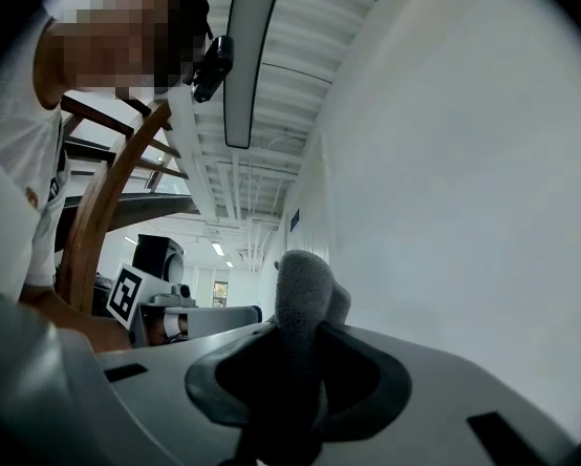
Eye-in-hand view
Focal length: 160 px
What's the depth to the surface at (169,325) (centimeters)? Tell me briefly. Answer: The camera is separated from the surface at (169,325) by 13.7 cm.
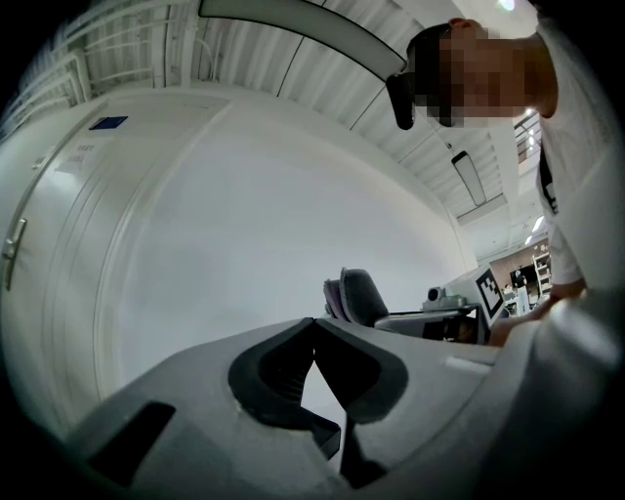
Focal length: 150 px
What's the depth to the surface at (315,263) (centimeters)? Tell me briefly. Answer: The camera is separated from the surface at (315,263) by 49.8 cm.
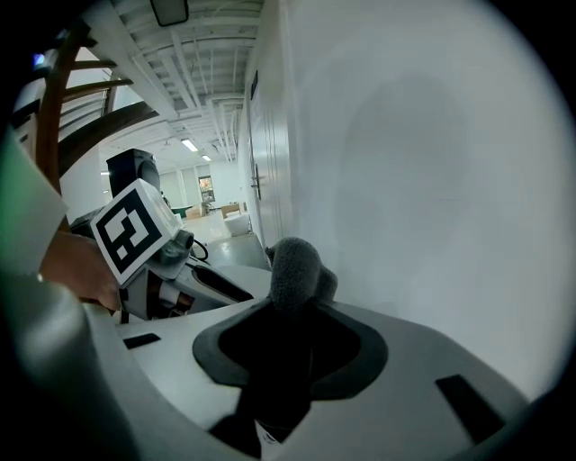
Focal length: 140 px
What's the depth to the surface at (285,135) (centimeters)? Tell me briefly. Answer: The camera is separated from the surface at (285,135) by 47.4 cm.
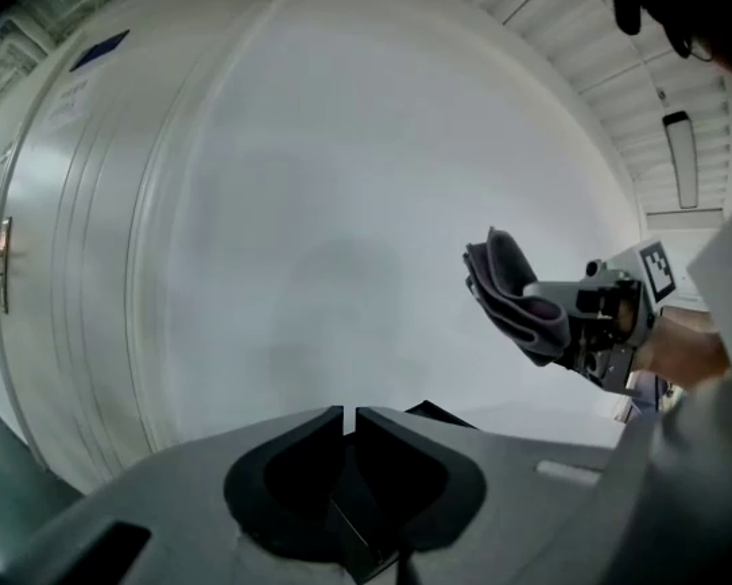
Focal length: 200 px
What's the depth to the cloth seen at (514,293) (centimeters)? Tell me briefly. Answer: The camera is separated from the cloth seen at (514,293) by 15.8 cm.
